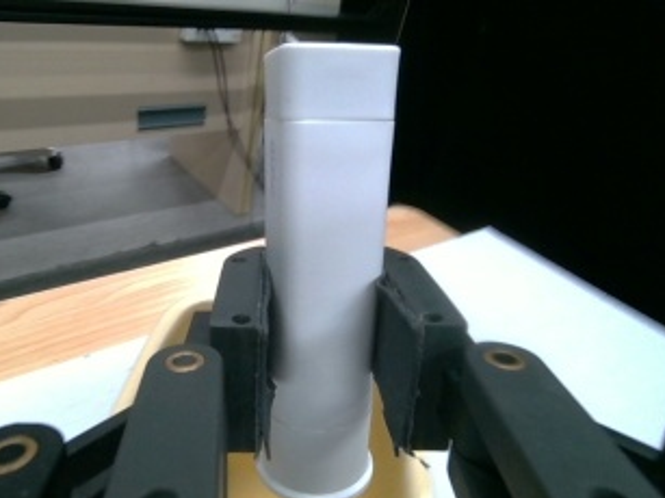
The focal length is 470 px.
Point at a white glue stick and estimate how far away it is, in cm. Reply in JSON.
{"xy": [330, 81], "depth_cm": 7.9}
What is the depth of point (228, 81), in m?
1.372
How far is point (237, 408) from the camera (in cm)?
7.8
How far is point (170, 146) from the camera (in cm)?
202.0
